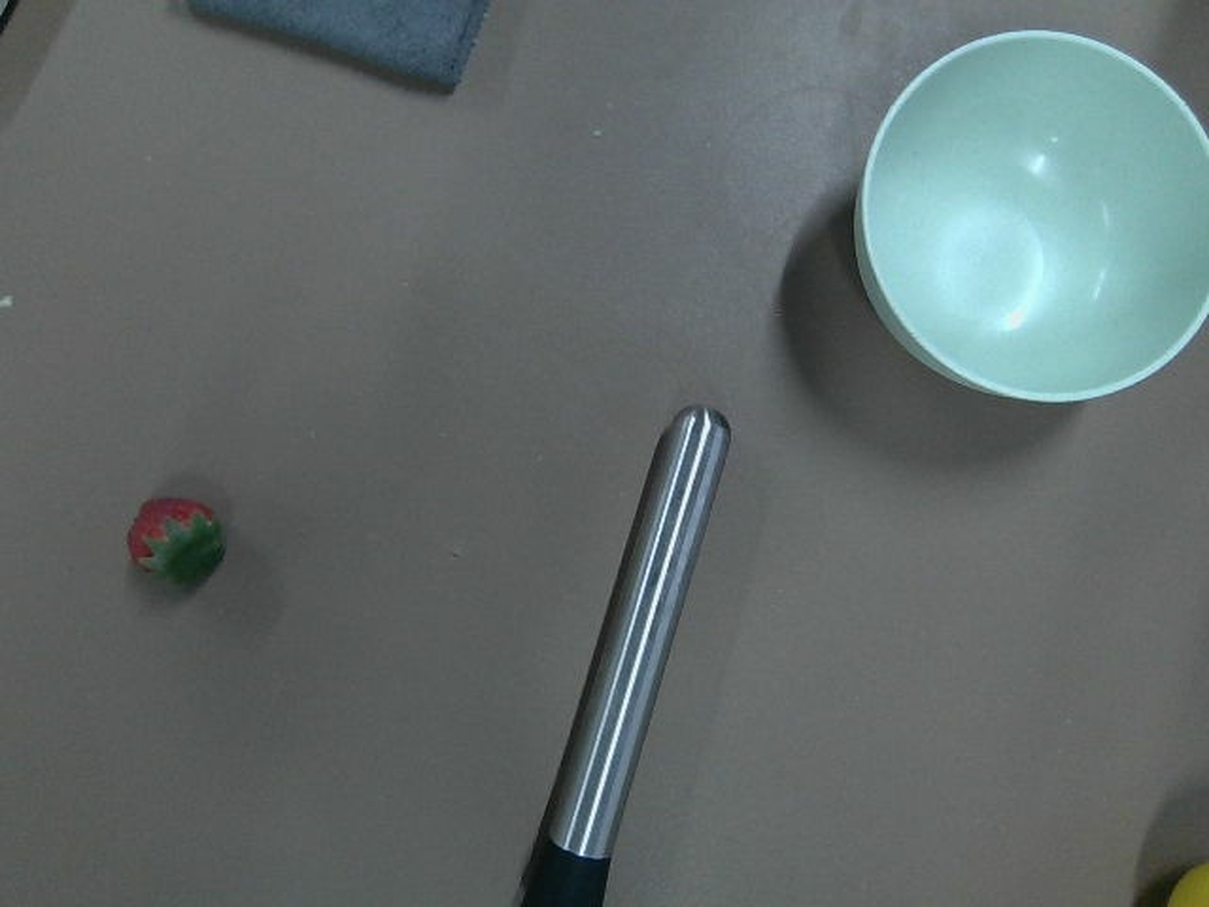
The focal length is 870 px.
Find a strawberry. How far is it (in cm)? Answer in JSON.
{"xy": [174, 539], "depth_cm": 31.5}
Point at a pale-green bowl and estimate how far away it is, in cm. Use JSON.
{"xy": [1034, 199], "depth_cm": 35.1}
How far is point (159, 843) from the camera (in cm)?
33.3
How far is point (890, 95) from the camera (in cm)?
36.6
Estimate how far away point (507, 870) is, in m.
0.34
